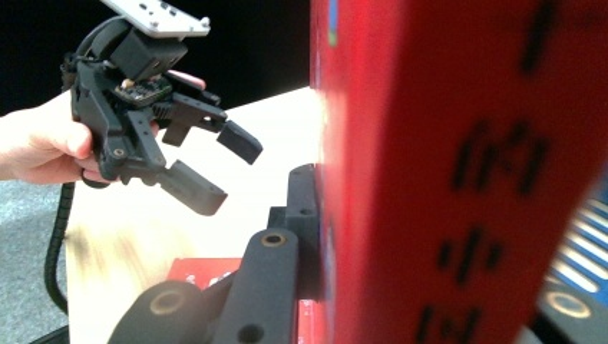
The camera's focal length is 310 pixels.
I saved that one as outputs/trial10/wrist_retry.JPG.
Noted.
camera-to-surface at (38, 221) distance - 124.9 centimetres
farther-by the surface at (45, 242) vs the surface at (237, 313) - 110.4 centimetres
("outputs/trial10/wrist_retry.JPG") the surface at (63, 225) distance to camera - 32.2 centimetres
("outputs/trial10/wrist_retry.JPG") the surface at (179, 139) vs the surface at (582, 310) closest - The surface at (582, 310)
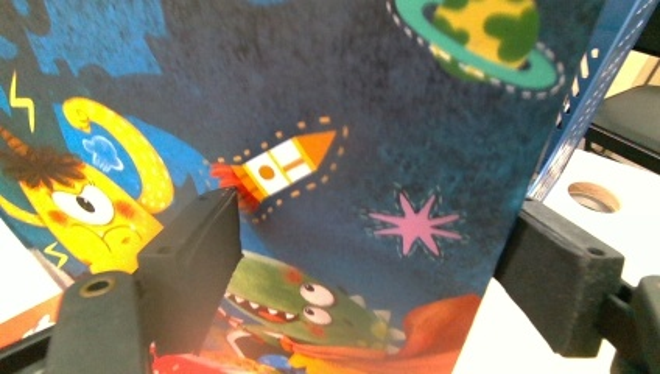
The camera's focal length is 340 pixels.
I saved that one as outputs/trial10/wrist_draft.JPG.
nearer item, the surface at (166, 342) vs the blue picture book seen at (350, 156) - The surface at (166, 342)
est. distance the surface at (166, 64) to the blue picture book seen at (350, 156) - 5.8 centimetres
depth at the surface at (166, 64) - 9.5 centimetres
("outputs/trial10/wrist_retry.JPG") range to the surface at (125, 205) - 36.1 centimetres
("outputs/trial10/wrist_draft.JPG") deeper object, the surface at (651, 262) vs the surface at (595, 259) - The surface at (651, 262)
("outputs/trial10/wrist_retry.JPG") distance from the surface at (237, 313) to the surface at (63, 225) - 35.6 centimetres
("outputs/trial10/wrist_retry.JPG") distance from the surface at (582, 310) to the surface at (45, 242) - 152.3 centimetres
